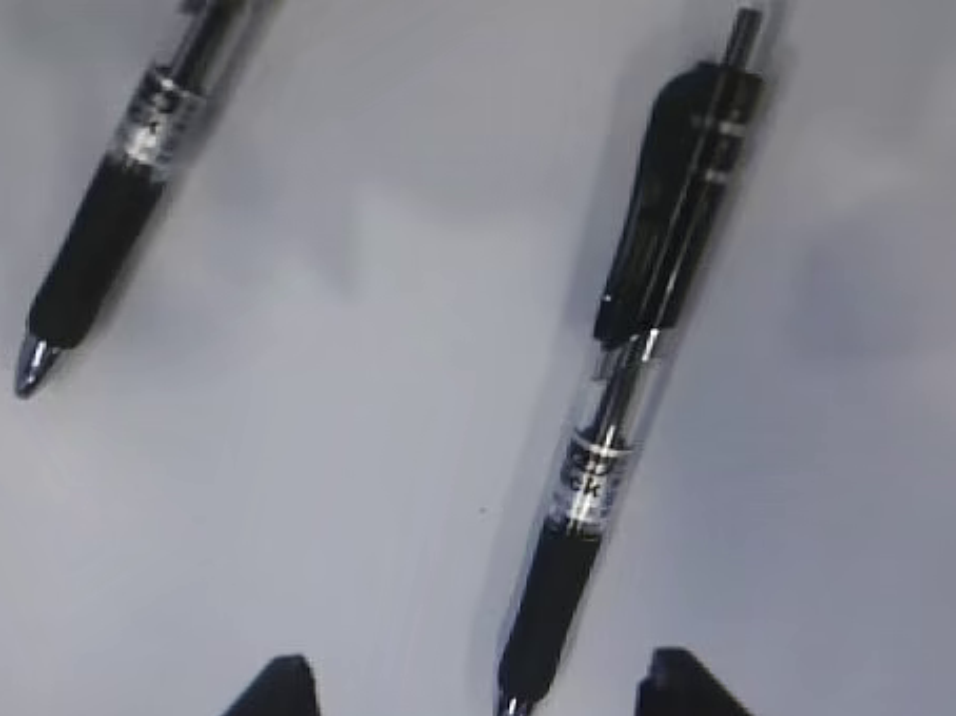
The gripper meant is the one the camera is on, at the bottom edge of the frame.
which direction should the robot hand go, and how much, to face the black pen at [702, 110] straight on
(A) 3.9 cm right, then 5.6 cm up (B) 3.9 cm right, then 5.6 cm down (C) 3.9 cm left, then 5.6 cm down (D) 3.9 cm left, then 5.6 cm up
(A)
